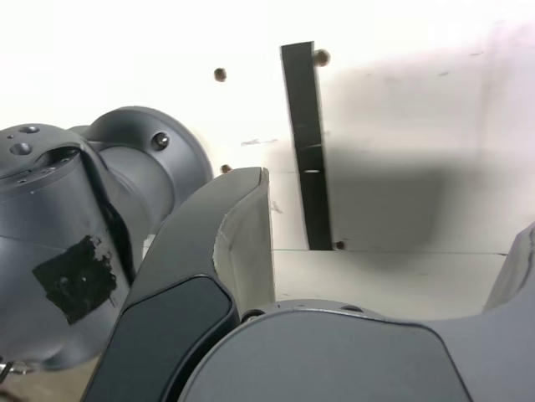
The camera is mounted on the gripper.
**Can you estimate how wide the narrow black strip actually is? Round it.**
0.02 metres

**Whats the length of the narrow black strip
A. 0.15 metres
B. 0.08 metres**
A. 0.15 metres

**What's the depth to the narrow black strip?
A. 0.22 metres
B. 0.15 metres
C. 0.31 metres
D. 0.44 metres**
A. 0.22 metres

